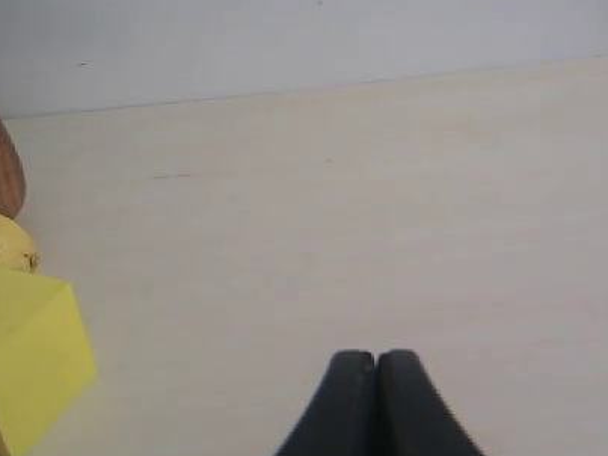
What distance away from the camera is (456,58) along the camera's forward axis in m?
0.676

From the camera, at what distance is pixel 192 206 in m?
0.522

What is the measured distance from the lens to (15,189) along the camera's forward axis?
1.661 feet

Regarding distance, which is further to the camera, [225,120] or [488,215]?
[225,120]

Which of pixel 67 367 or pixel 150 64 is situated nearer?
pixel 67 367

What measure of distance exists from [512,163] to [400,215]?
106mm

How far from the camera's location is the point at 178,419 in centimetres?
36.3

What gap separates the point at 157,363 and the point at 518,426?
0.601 feet

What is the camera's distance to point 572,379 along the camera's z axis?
14.10 inches

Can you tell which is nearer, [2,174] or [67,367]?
[67,367]

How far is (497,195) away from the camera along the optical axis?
1.641 ft

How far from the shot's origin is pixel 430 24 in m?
0.656

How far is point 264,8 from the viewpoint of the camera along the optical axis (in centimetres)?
63.6

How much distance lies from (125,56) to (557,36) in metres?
0.390

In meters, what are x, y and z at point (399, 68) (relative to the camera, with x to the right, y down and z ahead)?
(0.088, -0.147, 0.677)

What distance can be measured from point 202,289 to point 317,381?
10.3cm

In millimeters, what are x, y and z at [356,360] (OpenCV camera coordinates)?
(8, 20, 112)

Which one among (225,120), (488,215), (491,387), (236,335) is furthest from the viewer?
(225,120)

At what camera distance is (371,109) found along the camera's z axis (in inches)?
24.72

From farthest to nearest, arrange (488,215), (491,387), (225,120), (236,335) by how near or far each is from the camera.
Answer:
(225,120)
(488,215)
(236,335)
(491,387)

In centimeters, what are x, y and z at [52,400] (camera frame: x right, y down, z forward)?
(-11.6, 8.0, 36.5)

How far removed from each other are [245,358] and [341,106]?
0.307 meters

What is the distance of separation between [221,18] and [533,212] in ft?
1.051
